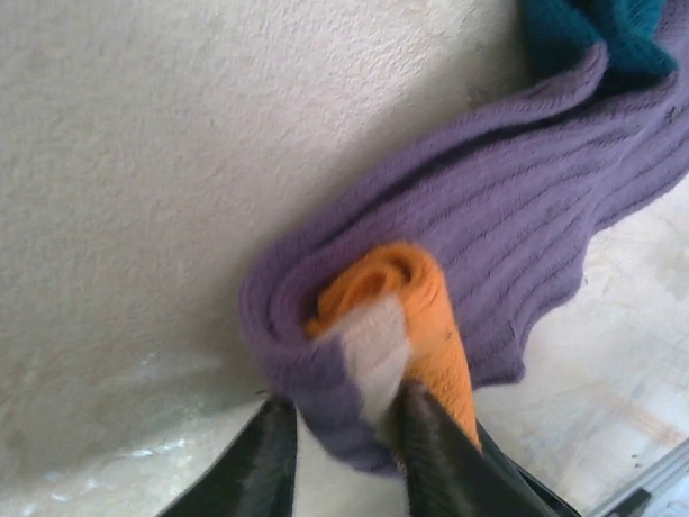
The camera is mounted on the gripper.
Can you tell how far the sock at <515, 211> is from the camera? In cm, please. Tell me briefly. Approximately 11.1 centimeters.
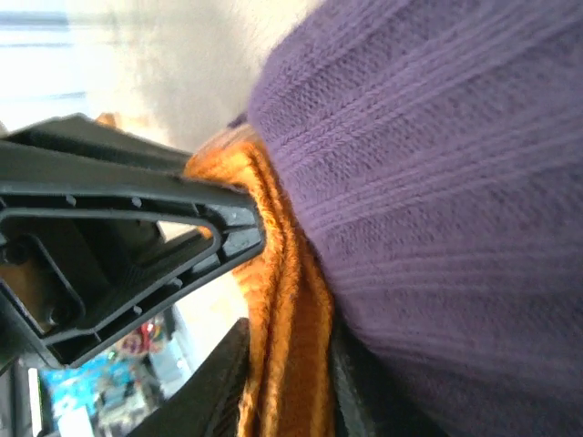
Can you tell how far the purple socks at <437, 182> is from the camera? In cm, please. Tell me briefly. Approximately 5.8 centimeters.
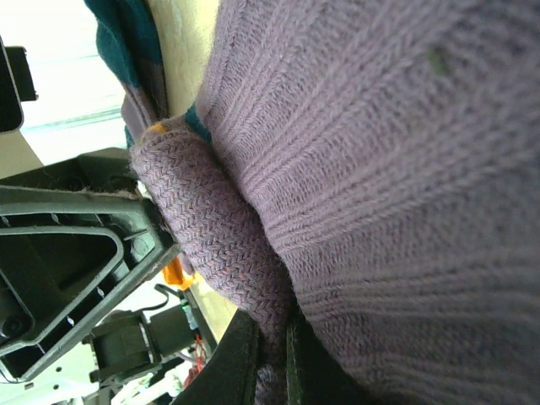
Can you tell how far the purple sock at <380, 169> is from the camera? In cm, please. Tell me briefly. Approximately 4.4 centimeters.
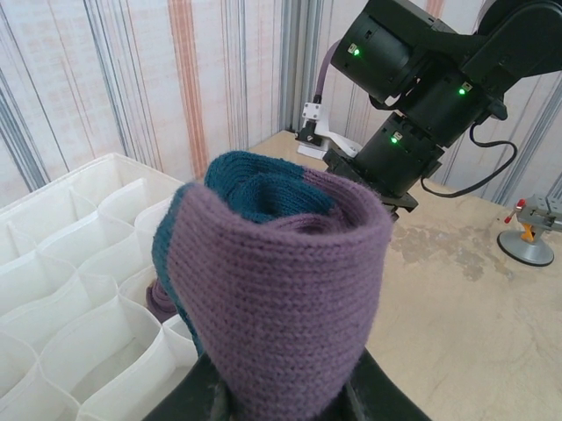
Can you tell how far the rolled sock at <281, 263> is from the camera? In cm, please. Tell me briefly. Approximately 5.5 centimeters.
